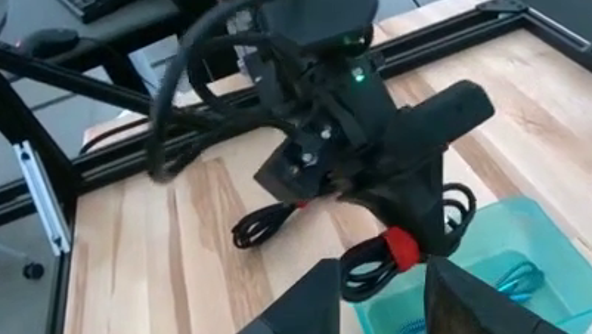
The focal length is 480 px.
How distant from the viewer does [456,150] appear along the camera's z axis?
1.902 feet

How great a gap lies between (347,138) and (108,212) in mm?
482

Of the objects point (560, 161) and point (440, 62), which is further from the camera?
point (440, 62)

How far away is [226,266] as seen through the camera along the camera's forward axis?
21.31 inches

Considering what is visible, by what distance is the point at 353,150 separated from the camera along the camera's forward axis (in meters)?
0.30

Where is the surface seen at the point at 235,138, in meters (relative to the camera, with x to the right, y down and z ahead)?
(-0.089, -0.042, 0.728)

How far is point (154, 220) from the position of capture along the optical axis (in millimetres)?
636

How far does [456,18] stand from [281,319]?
0.80m

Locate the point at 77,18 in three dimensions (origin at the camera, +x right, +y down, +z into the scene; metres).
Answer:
(-0.464, -0.315, 1.076)

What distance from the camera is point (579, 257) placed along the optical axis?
1.172 ft

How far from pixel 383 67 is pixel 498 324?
0.70m

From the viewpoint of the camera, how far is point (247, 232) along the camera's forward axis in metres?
0.54

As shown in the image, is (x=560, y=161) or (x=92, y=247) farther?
(x=92, y=247)

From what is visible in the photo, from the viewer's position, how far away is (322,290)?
84 millimetres

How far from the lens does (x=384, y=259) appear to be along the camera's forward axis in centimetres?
34.1

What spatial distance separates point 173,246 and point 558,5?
247.8 cm

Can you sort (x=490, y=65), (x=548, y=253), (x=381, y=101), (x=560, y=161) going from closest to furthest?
(x=381, y=101) → (x=548, y=253) → (x=560, y=161) → (x=490, y=65)

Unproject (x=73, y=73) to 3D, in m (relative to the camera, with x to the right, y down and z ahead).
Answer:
(-0.279, -0.117, 0.629)

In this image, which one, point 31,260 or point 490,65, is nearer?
point 490,65

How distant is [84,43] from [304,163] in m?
0.84

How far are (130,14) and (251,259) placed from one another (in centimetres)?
71.4

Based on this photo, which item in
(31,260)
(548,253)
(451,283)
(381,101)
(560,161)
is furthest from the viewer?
(31,260)

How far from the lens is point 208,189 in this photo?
0.66m
